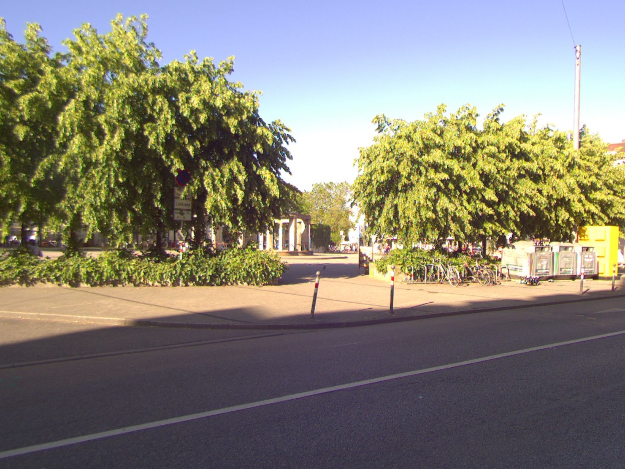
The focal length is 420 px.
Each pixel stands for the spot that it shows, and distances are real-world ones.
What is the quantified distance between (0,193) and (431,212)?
44.0 feet

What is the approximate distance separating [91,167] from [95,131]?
4.58ft

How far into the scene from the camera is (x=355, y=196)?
17605 mm

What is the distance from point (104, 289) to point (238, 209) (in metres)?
4.52

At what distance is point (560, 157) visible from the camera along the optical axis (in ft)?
61.9

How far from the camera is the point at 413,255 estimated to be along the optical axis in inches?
628

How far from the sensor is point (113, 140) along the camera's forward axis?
1140 centimetres

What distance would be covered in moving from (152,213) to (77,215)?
11.1 ft

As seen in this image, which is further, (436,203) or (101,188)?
(436,203)

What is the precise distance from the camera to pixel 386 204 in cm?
1620

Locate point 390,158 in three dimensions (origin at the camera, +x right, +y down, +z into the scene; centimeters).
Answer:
(307, -286, 1610)

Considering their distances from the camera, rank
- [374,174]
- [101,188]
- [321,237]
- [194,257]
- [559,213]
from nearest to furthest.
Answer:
[101,188] → [194,257] → [374,174] → [559,213] → [321,237]

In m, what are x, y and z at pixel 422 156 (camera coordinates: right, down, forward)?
(4.16, -2.82, 15.51)

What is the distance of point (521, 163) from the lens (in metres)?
17.0

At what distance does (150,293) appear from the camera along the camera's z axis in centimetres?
1148

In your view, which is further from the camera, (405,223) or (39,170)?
(405,223)

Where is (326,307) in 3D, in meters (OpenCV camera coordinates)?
(0.33, 1.66, 9.75)

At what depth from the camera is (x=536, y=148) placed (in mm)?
17757

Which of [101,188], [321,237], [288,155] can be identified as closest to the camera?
[101,188]

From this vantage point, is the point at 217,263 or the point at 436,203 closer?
the point at 217,263

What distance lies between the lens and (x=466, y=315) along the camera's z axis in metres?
9.08

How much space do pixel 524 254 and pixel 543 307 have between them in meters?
6.84

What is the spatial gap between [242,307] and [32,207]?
26.9 ft
